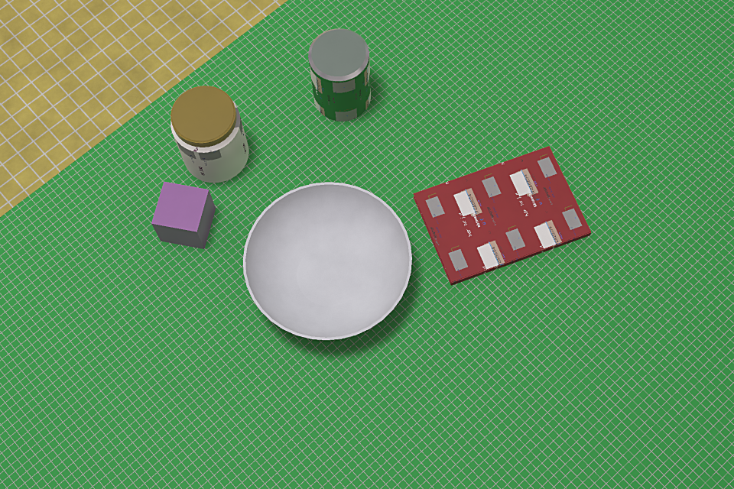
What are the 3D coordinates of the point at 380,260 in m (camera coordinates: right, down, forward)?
(0.016, 0.019, 1.322)

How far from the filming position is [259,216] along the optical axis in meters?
1.296

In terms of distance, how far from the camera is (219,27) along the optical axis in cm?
226.5

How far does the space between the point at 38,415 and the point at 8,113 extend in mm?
1092

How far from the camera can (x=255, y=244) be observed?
130.0 centimetres

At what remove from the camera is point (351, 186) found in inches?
51.49

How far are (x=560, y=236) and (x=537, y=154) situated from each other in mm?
113

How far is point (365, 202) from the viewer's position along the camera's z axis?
131.7 cm

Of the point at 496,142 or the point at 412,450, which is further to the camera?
the point at 496,142

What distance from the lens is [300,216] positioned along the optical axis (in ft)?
4.372

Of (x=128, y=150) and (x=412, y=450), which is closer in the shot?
(x=412, y=450)

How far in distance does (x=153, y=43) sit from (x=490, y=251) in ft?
3.871

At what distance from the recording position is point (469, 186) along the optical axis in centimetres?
135.7

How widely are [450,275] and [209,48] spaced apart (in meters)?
1.116

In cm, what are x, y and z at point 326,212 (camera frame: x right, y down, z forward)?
(-4.9, -3.9, 133.7)

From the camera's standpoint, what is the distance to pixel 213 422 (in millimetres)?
1265

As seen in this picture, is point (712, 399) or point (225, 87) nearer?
point (712, 399)
